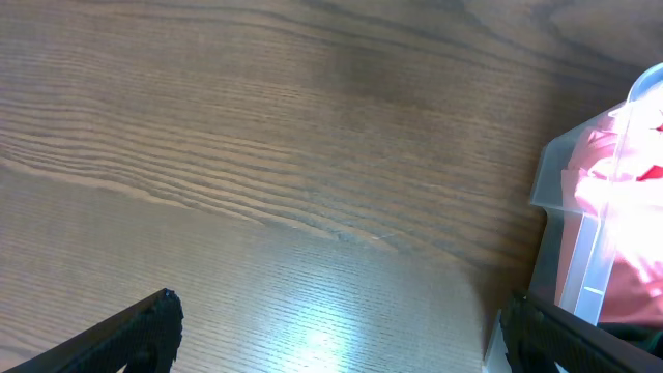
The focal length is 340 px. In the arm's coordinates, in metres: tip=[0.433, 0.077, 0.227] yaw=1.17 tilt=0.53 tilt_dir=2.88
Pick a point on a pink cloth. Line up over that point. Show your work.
Pink cloth: at (634, 218)
Spot straight below the gripper: (350, 237)
Error right in the picture ≈ 0.187 m
Error up in the picture ≈ 0.023 m
Picture right, in the arm's axes = (cos(yaw), sin(yaw)) = (cos(1.17), sin(1.17)) = (0.390, 0.921)
Picture up, in the arm's axes = (-sin(yaw), cos(yaw)) = (-0.921, 0.390)
Move = error right · picture right + error up · picture up = 0.187 · (0.390, 0.921) + 0.023 · (-0.921, 0.390) = (0.052, 0.181) m
New position = tip + move = (0.433, 0.077) + (0.052, 0.181) = (0.485, 0.258) m
Distance to move = √(0.052² + 0.181²) = 0.188 m
Lined up before the move (within 0.02 m)? 0.188 ≥ 0.02, so no
